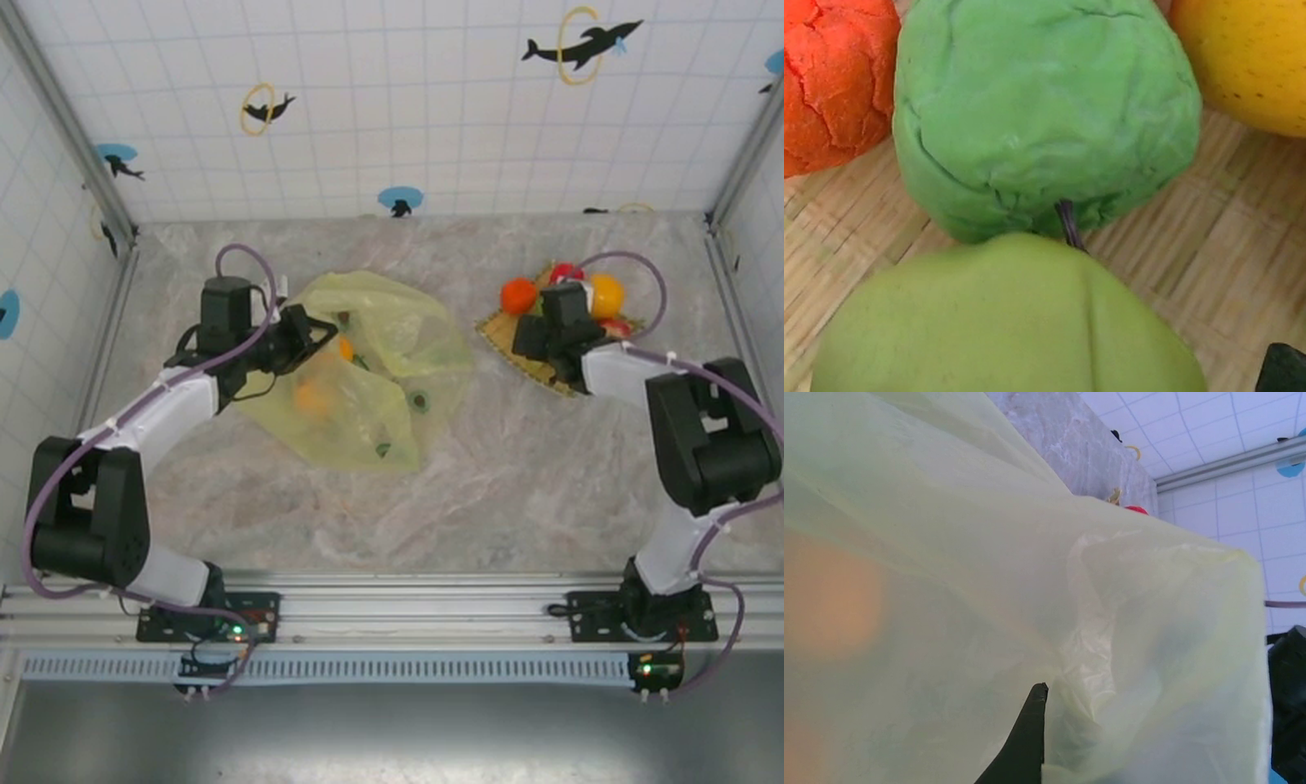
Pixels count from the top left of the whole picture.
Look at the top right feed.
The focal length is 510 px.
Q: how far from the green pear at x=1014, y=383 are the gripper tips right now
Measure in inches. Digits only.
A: 0.9
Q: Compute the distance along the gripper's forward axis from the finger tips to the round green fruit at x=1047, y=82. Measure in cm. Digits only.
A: 1.7
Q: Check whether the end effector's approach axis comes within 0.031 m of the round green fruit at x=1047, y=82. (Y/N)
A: N
